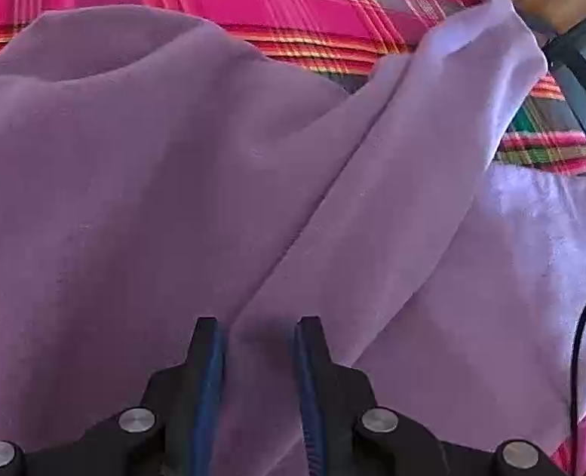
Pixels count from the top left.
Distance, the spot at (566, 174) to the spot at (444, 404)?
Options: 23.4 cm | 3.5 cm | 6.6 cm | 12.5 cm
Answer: 23.4 cm
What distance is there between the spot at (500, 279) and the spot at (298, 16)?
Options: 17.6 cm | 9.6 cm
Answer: 17.6 cm
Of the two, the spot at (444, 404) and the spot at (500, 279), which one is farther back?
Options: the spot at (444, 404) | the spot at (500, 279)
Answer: the spot at (500, 279)
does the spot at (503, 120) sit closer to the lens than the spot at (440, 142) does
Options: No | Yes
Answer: No
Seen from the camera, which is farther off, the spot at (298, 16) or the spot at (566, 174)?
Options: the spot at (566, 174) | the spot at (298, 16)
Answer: the spot at (566, 174)
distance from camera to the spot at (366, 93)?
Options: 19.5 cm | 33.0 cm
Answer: 19.5 cm
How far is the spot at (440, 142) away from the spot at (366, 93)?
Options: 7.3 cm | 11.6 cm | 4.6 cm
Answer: 4.6 cm
